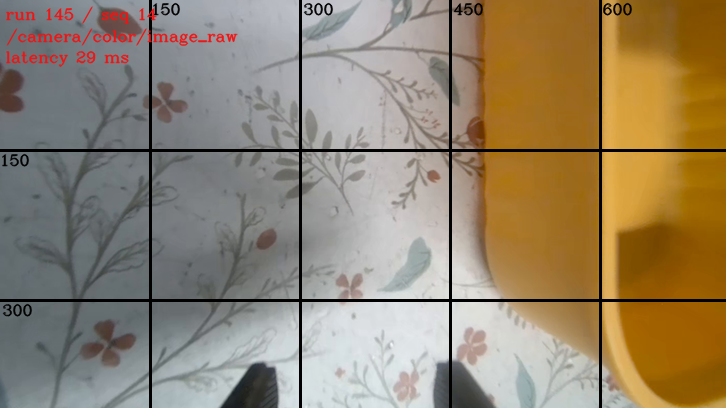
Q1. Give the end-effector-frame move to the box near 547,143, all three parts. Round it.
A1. Reaching the box near 547,143 means the fingers travel 7 centimetres right, 5 centimetres up and 5 centimetres forward.

